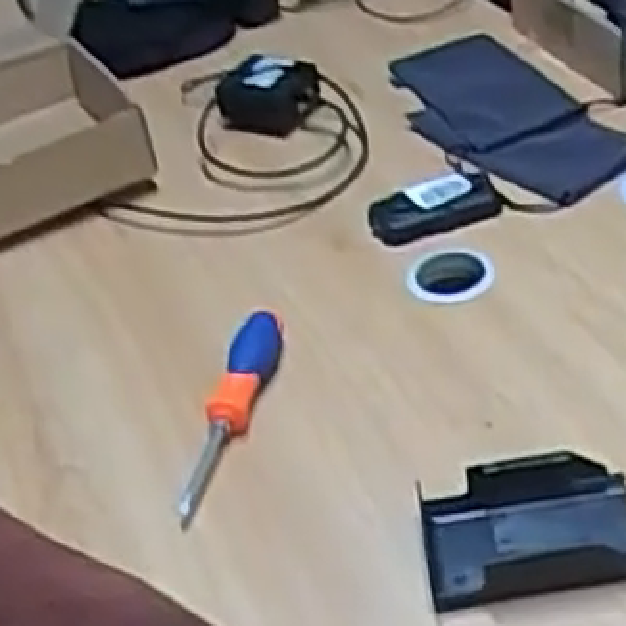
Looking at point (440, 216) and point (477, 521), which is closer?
point (477, 521)

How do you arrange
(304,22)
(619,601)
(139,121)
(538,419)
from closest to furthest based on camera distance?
(619,601) → (538,419) → (139,121) → (304,22)

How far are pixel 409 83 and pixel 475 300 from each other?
0.360 m

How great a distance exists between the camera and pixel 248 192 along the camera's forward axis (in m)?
1.152

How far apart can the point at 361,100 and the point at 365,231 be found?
0.773ft

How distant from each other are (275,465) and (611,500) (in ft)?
0.755

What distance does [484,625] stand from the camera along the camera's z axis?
73.9 cm

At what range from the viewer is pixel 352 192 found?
1125 mm

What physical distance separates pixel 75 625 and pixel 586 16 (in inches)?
41.33

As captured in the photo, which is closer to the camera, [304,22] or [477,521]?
[477,521]

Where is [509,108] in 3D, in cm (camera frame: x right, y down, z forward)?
(19.0, -19.7, 120.6)

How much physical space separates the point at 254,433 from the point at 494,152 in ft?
1.314

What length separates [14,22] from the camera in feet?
4.833

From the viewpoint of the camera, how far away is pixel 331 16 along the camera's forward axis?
1.413m

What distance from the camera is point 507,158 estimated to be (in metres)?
1.142

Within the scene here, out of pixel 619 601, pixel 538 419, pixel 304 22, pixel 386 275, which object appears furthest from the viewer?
pixel 304 22

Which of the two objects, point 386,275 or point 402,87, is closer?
point 386,275

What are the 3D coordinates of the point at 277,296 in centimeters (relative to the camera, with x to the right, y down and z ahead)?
(-2.8, -1.3, 102.9)

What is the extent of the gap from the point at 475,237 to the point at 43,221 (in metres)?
0.384

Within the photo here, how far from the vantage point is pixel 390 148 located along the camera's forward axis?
1.167 metres

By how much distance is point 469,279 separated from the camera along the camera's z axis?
997 mm

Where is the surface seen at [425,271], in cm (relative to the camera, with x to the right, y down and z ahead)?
(9.0, -3.3, 101.5)

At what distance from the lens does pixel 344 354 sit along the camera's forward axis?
3.144 feet
